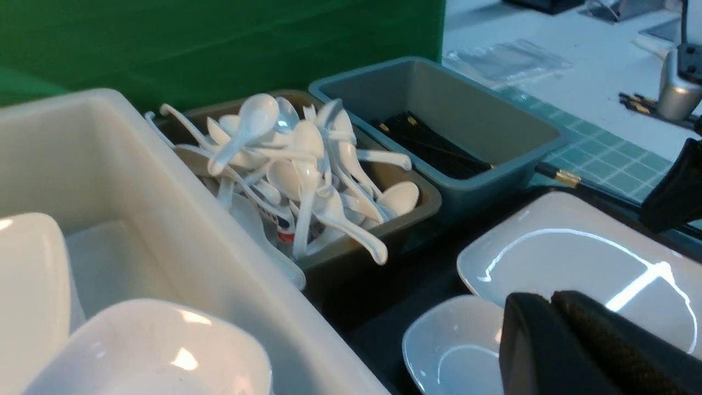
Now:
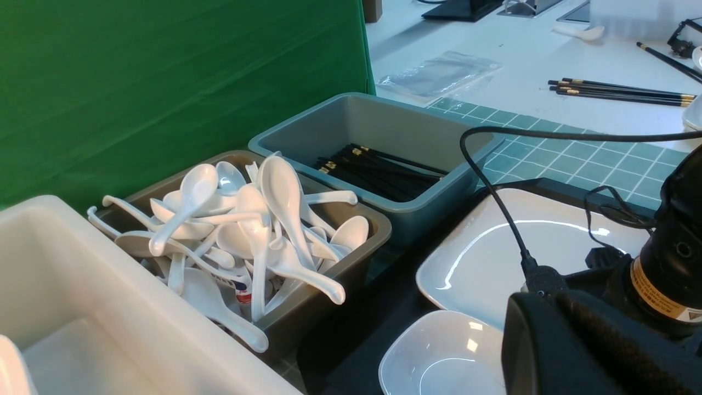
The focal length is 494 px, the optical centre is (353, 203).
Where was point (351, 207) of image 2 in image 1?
[404, 172]
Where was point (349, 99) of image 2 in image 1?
[416, 63]
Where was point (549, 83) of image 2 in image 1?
[620, 96]
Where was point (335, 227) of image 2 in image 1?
[382, 189]
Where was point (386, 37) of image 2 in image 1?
[461, 10]
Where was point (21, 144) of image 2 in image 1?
[96, 32]
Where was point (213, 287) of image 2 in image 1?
[257, 218]
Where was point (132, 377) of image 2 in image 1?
[159, 286]
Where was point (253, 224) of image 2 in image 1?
[306, 166]
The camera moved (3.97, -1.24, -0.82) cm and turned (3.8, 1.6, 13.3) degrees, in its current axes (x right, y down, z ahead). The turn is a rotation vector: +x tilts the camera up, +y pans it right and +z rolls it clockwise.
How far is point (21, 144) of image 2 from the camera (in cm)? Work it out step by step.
Same point in image 1: (96, 32)
Lens distortion: small
Without the rotation = (96, 32) rotated by (-3.8, -1.6, -13.3) degrees = (54, 130)
Parallax in x = 54 - 21 = 33 px
Pixels from centre = 54 - 353 = -299 px
Depth = (focal length · move right - pixels from centre · move ahead) / parallax = (494 · 3.97 - (-299) · (-0.82)) / 33 = (1961.18 - 245.18) / 33 = 1716 / 33 = 52.0 cm
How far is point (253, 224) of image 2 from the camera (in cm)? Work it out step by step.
Same point in image 1: (306, 166)
Lens distortion: small
Without the rotation = (306, 166) rotated by (-3.8, -1.6, -13.3) degrees = (289, 212)
Parallax in x = 289 - 253 = 36 px
Pixels from centre = 289 - 353 = -64 px
Depth = (focal length · move right - pixels from centre · move ahead) / parallax = (494 · 3.97 - (-64) · (-0.82)) / 36 = (1961.18 - 52.48) / 36 = 1908.7 / 36 = 53.0 cm
